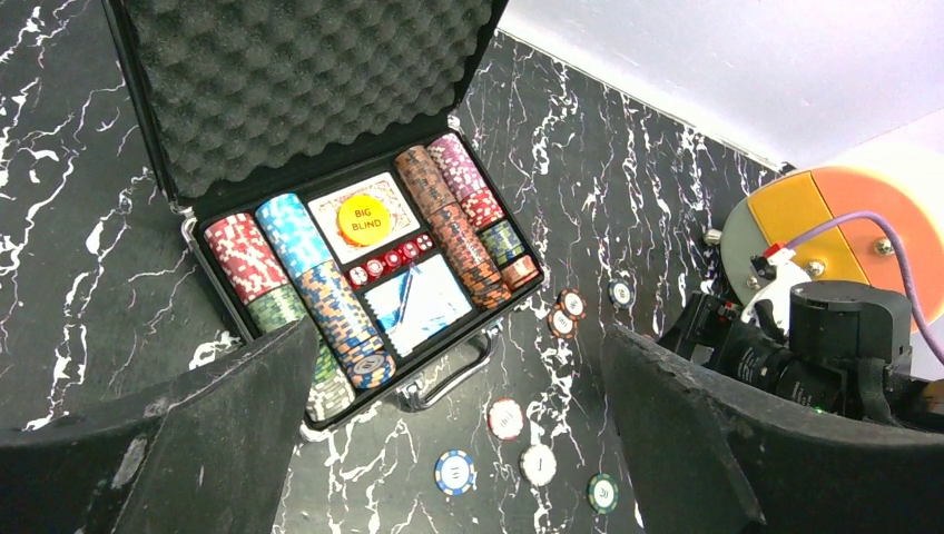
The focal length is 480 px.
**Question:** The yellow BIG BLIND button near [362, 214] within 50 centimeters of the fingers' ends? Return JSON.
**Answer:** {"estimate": true}

